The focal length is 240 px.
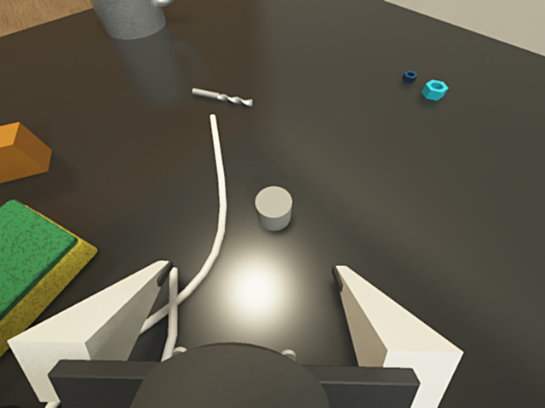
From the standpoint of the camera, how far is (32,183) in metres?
0.21

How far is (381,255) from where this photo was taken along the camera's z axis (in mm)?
174

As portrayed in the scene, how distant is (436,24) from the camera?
350 mm

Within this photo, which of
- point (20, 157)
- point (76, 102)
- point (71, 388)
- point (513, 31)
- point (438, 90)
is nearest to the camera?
point (71, 388)

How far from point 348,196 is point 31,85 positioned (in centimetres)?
39.6

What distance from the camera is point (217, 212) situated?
0.20 m

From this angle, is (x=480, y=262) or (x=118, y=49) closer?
(x=480, y=262)

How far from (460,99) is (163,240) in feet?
1.09

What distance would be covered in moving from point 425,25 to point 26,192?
52.5 cm

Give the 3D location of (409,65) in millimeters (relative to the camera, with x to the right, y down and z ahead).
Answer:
(170, -172, 297)

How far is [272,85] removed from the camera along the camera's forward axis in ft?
0.93

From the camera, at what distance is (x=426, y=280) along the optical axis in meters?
0.16

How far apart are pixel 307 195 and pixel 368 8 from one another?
0.37 metres

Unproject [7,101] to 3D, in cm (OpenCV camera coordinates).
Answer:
(-30.8, -11.9, 27.8)

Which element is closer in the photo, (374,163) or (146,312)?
(146,312)

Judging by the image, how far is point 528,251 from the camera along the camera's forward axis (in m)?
0.17

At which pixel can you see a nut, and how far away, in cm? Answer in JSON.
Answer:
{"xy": [433, 93], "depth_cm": 25.7}

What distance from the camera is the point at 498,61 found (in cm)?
29.7

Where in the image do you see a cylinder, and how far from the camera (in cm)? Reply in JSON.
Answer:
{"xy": [273, 208], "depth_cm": 17.1}
